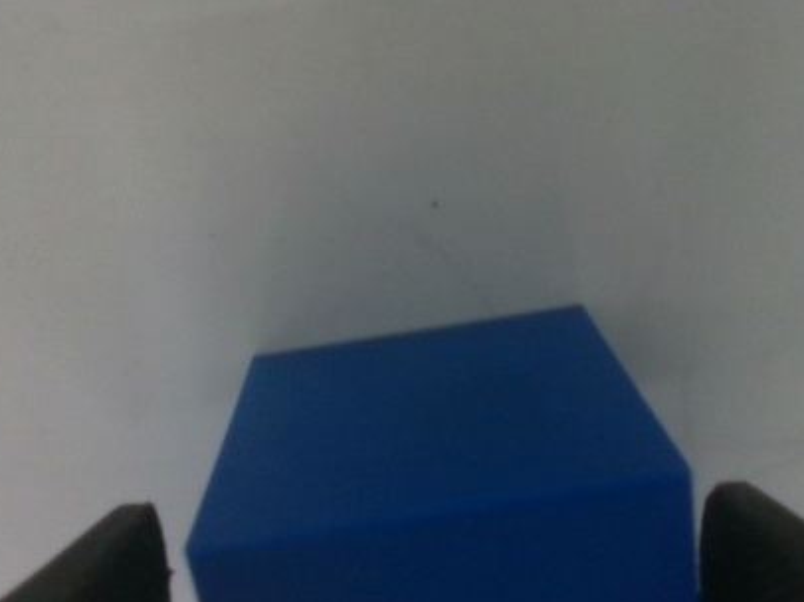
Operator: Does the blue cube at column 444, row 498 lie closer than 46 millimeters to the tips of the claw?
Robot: yes
